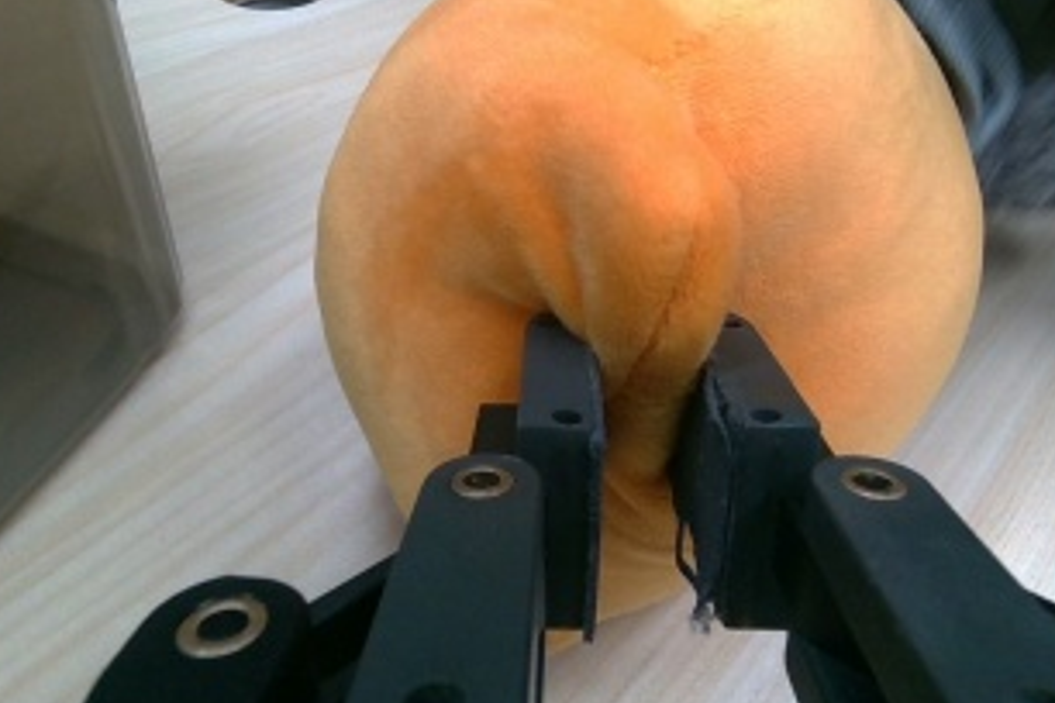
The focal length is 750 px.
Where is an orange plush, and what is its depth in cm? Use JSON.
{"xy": [653, 149], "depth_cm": 8.4}
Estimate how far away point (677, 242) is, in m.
0.09
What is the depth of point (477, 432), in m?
0.09
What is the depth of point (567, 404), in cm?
7.9
